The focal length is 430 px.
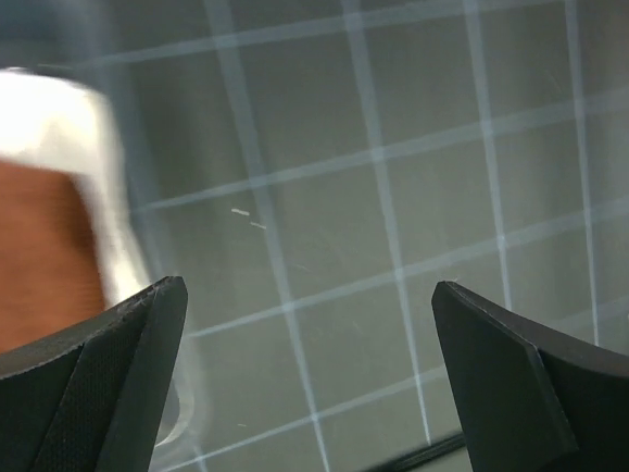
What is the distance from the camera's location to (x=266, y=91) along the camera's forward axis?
13.15 inches

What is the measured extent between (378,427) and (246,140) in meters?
0.29

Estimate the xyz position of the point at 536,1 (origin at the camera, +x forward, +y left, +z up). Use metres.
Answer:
(0.379, -0.200, 0.212)

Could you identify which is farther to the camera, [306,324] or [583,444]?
[306,324]

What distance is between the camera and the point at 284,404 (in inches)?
14.88

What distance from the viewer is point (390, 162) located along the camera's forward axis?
368 millimetres

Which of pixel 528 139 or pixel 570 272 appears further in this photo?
pixel 570 272

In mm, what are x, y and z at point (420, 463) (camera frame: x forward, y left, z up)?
(424, -107, -229)

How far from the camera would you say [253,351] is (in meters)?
0.36

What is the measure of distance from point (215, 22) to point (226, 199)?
0.13 metres

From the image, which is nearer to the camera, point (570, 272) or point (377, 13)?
point (377, 13)

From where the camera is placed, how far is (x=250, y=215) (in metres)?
0.34

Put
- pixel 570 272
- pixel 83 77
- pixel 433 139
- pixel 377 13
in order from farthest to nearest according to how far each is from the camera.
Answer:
pixel 570 272
pixel 433 139
pixel 377 13
pixel 83 77

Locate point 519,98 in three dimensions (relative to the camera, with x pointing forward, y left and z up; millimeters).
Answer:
(389, -190, 127)

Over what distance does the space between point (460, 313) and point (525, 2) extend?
37.4 centimetres

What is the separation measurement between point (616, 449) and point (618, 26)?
0.48 meters

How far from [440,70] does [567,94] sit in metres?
0.14

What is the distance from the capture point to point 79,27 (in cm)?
29.7

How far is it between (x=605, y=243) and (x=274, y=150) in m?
0.36

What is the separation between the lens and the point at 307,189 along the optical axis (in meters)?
0.35

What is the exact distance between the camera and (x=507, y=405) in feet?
0.30

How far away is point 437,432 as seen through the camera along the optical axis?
1.391ft

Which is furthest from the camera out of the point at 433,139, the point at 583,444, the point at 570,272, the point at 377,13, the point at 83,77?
the point at 570,272
